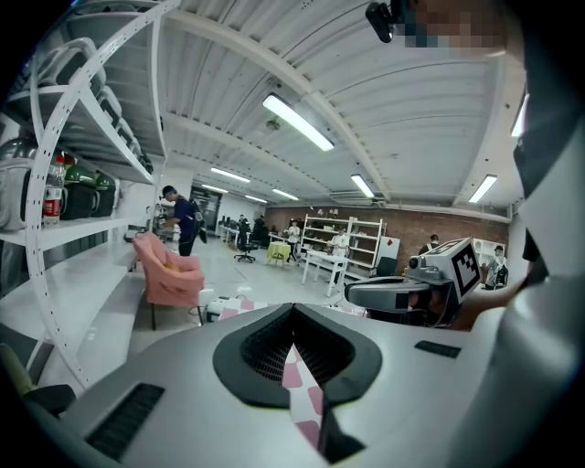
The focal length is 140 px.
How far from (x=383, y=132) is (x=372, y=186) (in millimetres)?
2207

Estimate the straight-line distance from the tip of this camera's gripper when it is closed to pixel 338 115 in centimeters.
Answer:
235.1

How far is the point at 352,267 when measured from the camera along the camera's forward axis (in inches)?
175.67

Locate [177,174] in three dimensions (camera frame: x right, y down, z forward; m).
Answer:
(-4.303, -2.350, 4.112)

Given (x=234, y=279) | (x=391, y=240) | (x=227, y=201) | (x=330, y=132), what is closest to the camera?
(x=330, y=132)

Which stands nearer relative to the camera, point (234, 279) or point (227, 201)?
point (234, 279)

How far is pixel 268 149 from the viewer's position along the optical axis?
9.672 ft

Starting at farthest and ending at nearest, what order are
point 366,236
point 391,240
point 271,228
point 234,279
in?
point 271,228 → point 366,236 → point 391,240 → point 234,279

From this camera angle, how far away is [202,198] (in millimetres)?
5185

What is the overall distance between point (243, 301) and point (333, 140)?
110.69 inches

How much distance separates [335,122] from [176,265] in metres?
2.728

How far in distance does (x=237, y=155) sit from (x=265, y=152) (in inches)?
38.23

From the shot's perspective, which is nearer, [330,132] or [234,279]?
[330,132]

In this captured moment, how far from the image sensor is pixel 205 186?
5.119 meters

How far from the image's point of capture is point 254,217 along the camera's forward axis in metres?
5.673

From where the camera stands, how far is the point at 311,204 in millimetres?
5740

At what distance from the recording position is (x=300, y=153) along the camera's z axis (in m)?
2.893

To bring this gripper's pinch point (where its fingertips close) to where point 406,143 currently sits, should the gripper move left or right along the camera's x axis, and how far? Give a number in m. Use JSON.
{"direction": "right", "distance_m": 1.878}

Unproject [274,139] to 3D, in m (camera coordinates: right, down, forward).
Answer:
(-0.339, -2.018, 2.525)

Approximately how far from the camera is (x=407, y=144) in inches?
63.57

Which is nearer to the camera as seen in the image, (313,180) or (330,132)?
(330,132)

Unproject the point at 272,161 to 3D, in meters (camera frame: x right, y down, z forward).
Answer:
(-0.468, -1.929, 3.294)

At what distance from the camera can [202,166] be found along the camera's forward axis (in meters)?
4.017

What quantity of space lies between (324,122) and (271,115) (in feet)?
2.926

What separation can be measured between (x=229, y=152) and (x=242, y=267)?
3154 millimetres

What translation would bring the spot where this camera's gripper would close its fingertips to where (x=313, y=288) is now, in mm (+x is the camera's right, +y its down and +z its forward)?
(511, 1138, 2859)

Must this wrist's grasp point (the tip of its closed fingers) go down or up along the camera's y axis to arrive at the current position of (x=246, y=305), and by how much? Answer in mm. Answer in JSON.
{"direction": "down", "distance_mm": 278}
